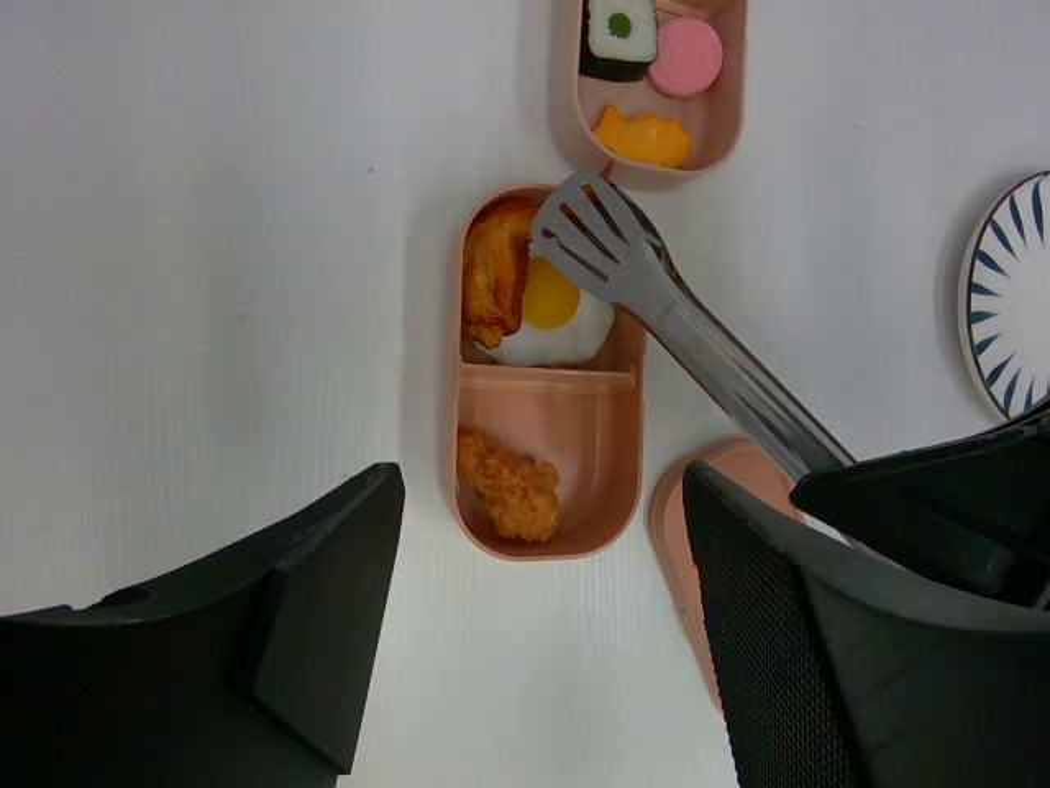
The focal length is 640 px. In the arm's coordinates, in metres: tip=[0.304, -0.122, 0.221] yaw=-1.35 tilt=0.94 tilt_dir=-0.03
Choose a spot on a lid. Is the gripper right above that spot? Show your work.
Lid: at (734, 458)
Spot straight below the gripper: (418, 442)
Offset right in the picture ≈ 0.193 m
Offset up in the picture ≈ -0.014 m
Picture right, in the arm's axes = (cos(yaw), sin(yaw)) = (cos(-1.35), sin(-1.35)) = (0.219, -0.976)
Picture up, in the arm's axes = (-sin(yaw), cos(yaw)) = (0.976, 0.219)
Move = offset right · picture right + offset up · picture up = 0.193 · (0.219, -0.976) + (-0.014) · (0.976, 0.219) = (0.029, -0.191) m
New position = tip + move = (0.304, -0.122) + (0.029, -0.191) = (0.333, -0.313) m
Length of the move = √(0.029² + (-0.191)²) = 0.193 m
Lined up (within 0.02 m)? 0.193 ≥ 0.02, so no
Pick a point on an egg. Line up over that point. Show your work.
Egg: at (566, 324)
Spot straight below the gripper: (418, 442)
Offset right in the picture ≈ 0.079 m
Offset up in the picture ≈ 0.065 m
Picture right, in the arm's axes = (cos(yaw), sin(yaw)) = (cos(-1.35), sin(-1.35)) = (0.219, -0.976)
Picture up, in the arm's axes = (-sin(yaw), cos(yaw)) = (0.976, 0.219)
Move = offset right · picture right + offset up · picture up = 0.079 · (0.219, -0.976) + 0.065 · (0.976, 0.219) = (0.081, -0.063) m
New position = tip + move = (0.304, -0.122) + (0.081, -0.063) = (0.385, -0.185) m
Length of the move = √(0.081² + (-0.063)²) = 0.103 m
Lined up before moving (within 0.02 m)? 0.103 ≥ 0.02, so no
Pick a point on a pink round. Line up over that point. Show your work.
Pink round: at (686, 66)
Spot straight below the gripper: (418, 442)
Offset right in the picture ≈ 0.146 m
Offset up in the picture ≈ 0.213 m
Picture right, in the arm's axes = (cos(yaw), sin(yaw)) = (cos(-1.35), sin(-1.35)) = (0.219, -0.976)
Picture up, in the arm's axes = (-sin(yaw), cos(yaw)) = (0.976, 0.219)
Move = offset right · picture right + offset up · picture up = 0.146 · (0.219, -0.976) + 0.213 · (0.976, 0.219) = (0.240, -0.096) m
New position = tip + move = (0.304, -0.122) + (0.240, -0.096) = (0.544, -0.218) m
Length of the move = √(0.240² + (-0.096)²) = 0.258 m
Lined up before moving (within 0.02 m)? 0.258 ≥ 0.02, so no
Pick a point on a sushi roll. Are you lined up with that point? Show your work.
Sushi roll: at (617, 50)
Spot straight below the gripper: (418, 442)
Offset right in the picture ≈ 0.101 m
Offset up in the picture ≈ 0.212 m
Picture right, in the arm's axes = (cos(yaw), sin(yaw)) = (cos(-1.35), sin(-1.35)) = (0.219, -0.976)
Picture up, in the arm's axes = (-sin(yaw), cos(yaw)) = (0.976, 0.219)
Move = offset right · picture right + offset up · picture up = 0.101 · (0.219, -0.976) + 0.212 · (0.976, 0.219) = (0.229, -0.052) m
New position = tip + move = (0.304, -0.122) + (0.229, -0.052) = (0.533, -0.174) m
Length of the move = √(0.229² + (-0.052)²) = 0.235 m
Lined up (within 0.02 m)? 0.235 ≥ 0.02, so no
